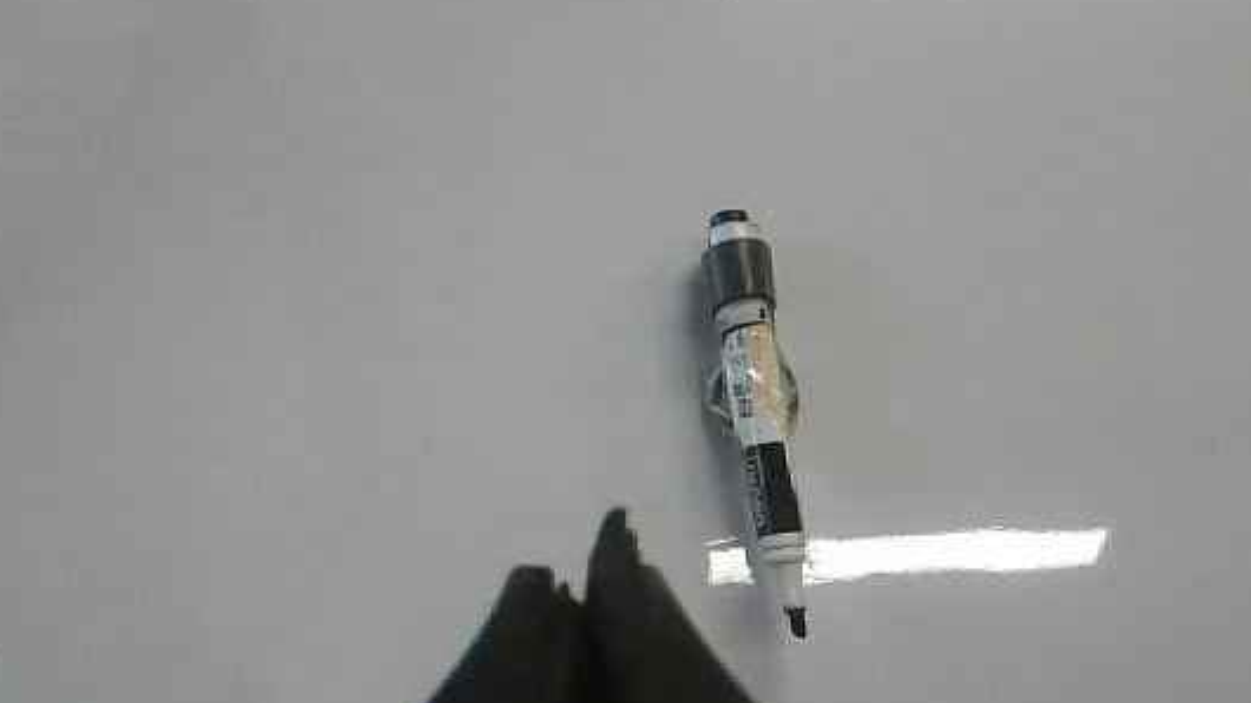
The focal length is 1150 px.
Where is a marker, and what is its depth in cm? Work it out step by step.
Location: (754, 388)
Edges: (743, 210), (759, 556)
Span in pixels = √((759 − 743)² + (556 − 210)²) = 346 px
True span ≈ 11.2 cm
Depth = focal length × true span ÷ span in pixels = 1150 × 11.2 ÷ 346 = 37.2 cm
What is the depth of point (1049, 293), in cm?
38.7
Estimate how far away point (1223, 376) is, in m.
0.376
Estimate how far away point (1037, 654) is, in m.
0.359
